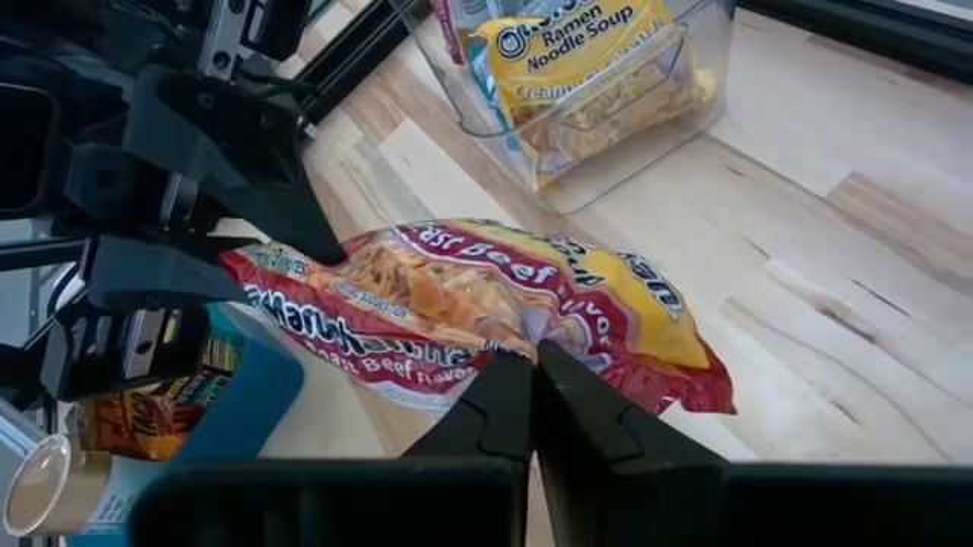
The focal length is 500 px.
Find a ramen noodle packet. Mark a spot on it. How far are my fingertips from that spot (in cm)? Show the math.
Where the fingertips would meet: pixel (534, 360), depth: about 10.9 cm
Ramen noodle packet: pixel (450, 290), depth: about 11.4 cm
Forward = object depth - fingertip depth = 11.4 - 10.9 = 0.5 cm
Right of the fingertips: about -1.9 cm
Down from the fingertips: about -1.5 cm
Total distance = sqrt(forward^2 + right^2 + down^2) = sqrt(0.5^2 + (-1.9)^2 + (-1.5)^2) = 2.5 cm
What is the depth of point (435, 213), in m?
0.410
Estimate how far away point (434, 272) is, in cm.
11.9
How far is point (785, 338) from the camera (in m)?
0.260
